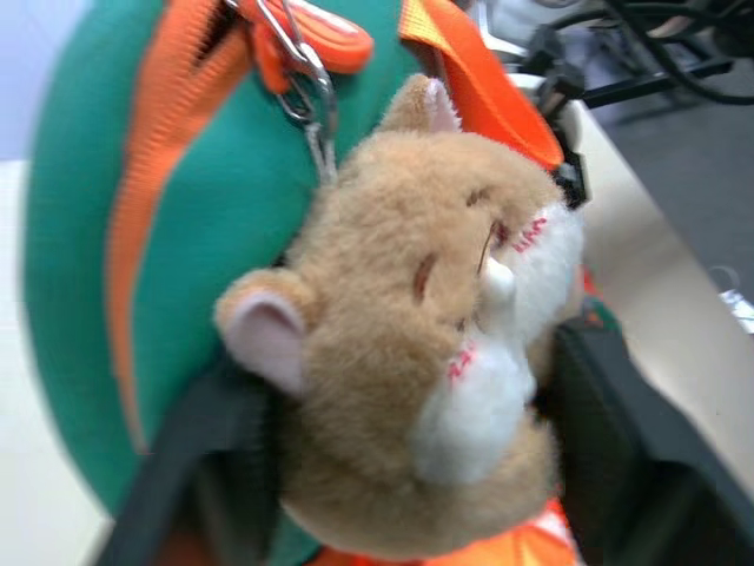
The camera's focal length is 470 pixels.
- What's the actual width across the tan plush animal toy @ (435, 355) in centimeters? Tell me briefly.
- The tan plush animal toy @ (435, 355) is roughly 7.6 cm across.
